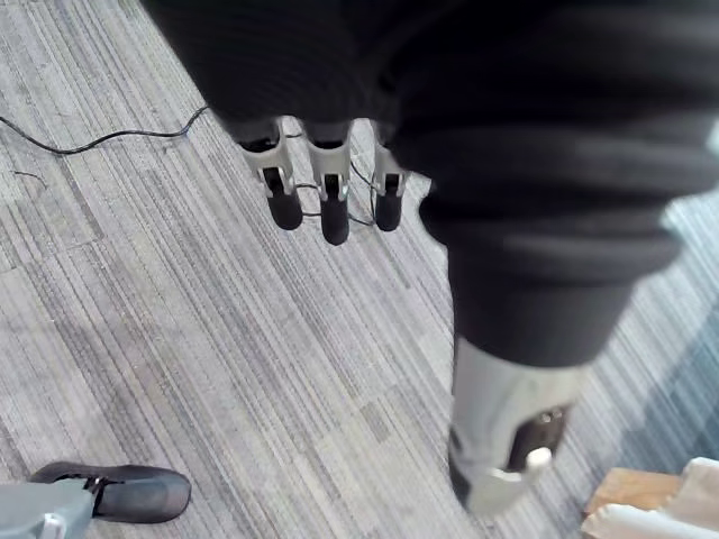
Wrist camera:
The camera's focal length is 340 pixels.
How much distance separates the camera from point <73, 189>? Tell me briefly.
Around 530 millimeters.
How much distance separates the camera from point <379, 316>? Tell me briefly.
Around 656 millimeters.
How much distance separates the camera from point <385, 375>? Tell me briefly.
Around 626 millimeters.
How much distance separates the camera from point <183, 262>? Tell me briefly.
Around 557 millimeters.
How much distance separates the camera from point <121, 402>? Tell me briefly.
Around 480 millimeters.
